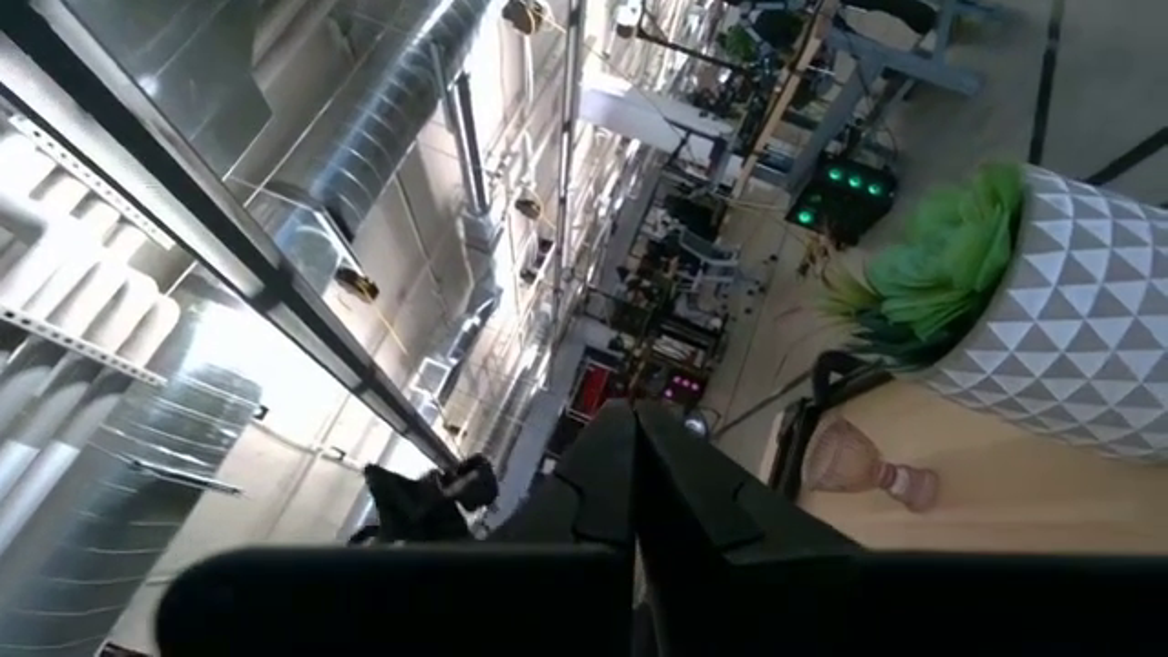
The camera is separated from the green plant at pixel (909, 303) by 29.7 cm.
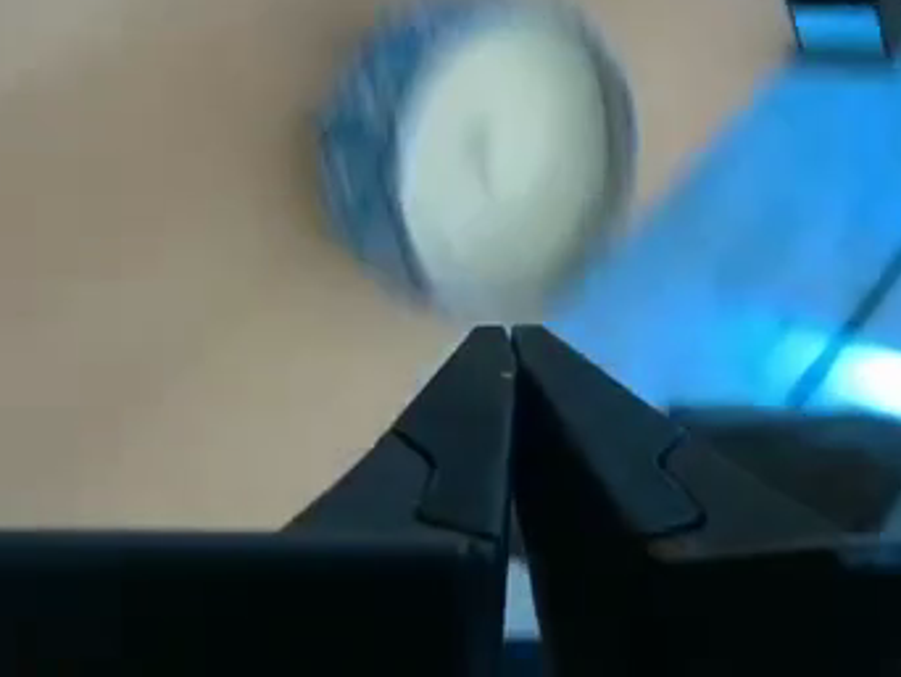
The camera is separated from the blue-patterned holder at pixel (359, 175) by 16.1 cm.
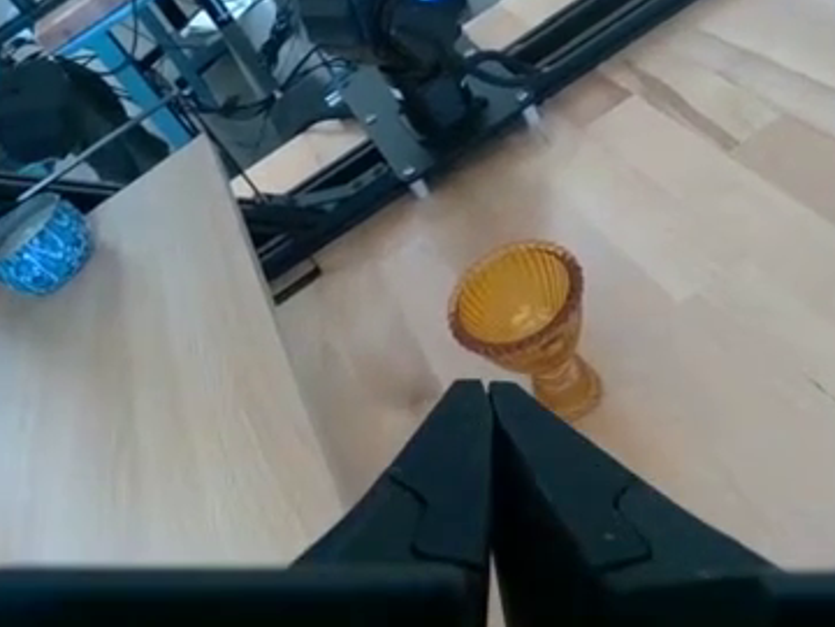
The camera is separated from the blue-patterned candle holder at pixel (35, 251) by 44.1 cm.
